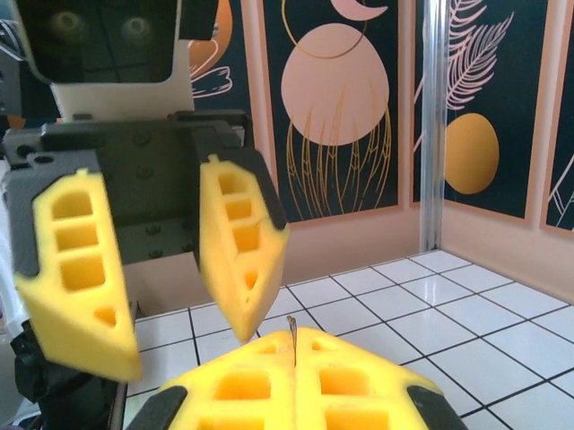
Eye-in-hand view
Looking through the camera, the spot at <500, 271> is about 0.760 m away.
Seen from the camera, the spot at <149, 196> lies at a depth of 0.151 m.
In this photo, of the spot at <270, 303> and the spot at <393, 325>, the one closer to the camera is the spot at <270, 303>.
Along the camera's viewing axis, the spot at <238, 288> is 0.109 m out.
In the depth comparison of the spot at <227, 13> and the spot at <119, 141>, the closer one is the spot at <119, 141>.
